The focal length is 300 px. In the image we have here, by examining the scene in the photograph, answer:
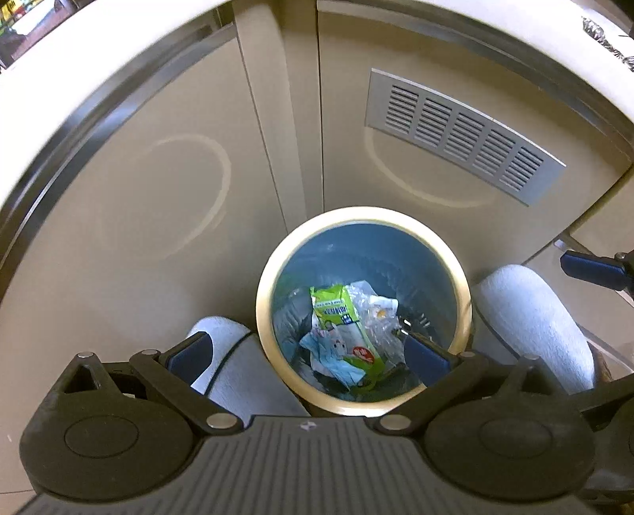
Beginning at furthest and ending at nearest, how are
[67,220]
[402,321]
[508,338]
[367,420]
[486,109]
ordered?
[402,321]
[508,338]
[486,109]
[67,220]
[367,420]

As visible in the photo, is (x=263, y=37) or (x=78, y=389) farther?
(x=263, y=37)

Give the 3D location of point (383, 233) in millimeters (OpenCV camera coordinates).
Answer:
(111, -47, 443)

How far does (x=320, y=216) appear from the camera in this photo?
0.43 m

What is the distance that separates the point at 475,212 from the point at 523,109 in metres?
0.18

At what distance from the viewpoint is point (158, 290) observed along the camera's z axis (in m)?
0.29

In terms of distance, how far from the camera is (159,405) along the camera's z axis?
0.198 feet

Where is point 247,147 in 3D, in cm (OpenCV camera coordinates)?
(-7.7, -13.8, 32.6)

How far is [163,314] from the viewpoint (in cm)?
32.2

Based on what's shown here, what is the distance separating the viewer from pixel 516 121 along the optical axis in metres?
0.21

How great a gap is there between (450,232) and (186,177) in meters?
0.38

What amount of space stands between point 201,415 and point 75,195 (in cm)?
18.3

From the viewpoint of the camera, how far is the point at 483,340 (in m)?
0.33

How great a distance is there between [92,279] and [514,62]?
0.41 meters

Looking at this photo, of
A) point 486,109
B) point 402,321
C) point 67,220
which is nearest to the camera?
point 67,220

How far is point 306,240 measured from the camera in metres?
0.42

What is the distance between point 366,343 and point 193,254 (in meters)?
0.35

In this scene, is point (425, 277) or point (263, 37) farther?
point (425, 277)

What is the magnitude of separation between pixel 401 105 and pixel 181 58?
0.23 meters

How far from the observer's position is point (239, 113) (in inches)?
11.02

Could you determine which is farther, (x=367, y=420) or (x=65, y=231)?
(x=65, y=231)

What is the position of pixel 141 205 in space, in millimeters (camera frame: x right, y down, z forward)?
(-147, -50, 219)

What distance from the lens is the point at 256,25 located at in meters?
0.22
